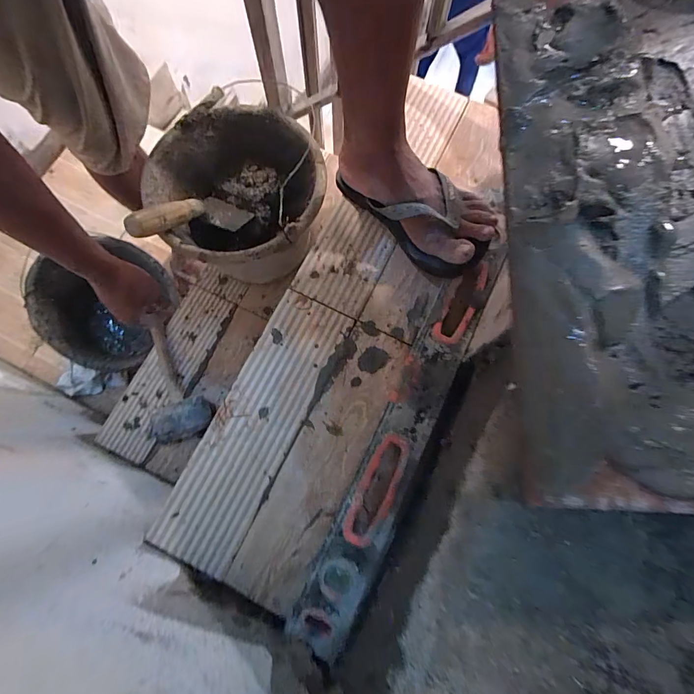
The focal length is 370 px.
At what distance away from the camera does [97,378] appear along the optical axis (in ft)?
2.906

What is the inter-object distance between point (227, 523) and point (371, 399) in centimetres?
21.6

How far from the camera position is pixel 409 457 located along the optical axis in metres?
0.416

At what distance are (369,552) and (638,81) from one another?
43.9cm

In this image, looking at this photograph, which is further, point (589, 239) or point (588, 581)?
point (588, 581)

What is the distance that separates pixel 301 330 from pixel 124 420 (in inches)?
16.94

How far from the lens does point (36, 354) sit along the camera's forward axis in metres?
0.947

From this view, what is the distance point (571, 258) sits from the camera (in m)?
0.199

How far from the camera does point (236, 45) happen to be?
125.1cm

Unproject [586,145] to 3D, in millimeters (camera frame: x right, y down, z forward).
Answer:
(139, -117, 214)

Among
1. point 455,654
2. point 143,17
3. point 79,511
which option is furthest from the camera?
point 143,17

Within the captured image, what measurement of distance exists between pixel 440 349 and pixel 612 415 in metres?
0.262

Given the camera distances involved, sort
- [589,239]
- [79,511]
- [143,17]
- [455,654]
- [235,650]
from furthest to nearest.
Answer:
[143,17] > [79,511] > [235,650] > [455,654] > [589,239]

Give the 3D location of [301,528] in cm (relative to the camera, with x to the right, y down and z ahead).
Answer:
(-5.2, 20.5, 41.9)

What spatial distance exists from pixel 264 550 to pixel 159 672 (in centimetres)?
16.2

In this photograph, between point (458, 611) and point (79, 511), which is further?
point (79, 511)

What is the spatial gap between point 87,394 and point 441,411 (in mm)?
892

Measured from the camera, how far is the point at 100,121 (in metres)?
0.531

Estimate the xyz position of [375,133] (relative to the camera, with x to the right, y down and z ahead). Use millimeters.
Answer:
(33, -245, 424)

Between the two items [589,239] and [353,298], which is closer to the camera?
[589,239]

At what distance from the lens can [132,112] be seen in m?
0.573

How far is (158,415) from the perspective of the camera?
626mm

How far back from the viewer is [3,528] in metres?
0.327
